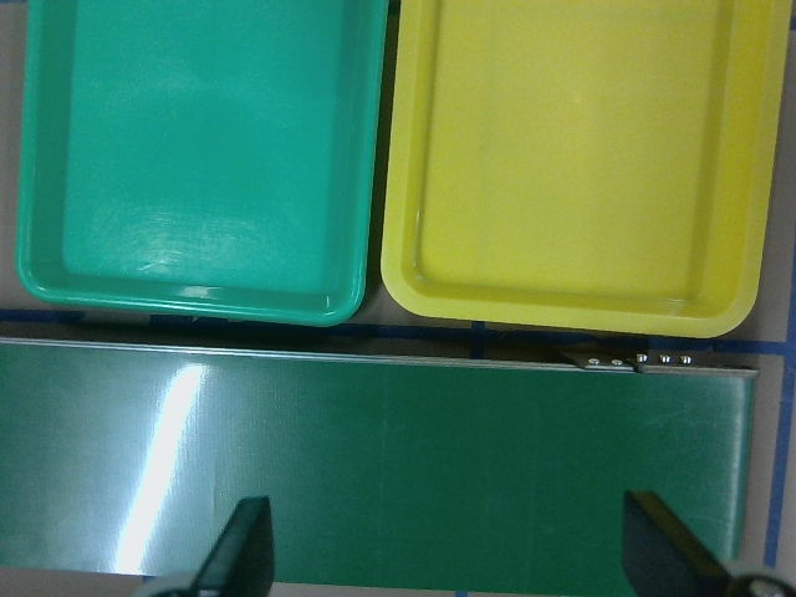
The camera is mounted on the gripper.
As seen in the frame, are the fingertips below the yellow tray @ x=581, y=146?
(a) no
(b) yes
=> (b)
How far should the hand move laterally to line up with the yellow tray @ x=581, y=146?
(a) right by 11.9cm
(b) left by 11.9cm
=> (a)
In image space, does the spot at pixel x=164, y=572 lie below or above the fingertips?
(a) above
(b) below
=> (b)
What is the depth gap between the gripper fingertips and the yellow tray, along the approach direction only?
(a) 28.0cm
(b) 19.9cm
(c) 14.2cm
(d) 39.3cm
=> (a)
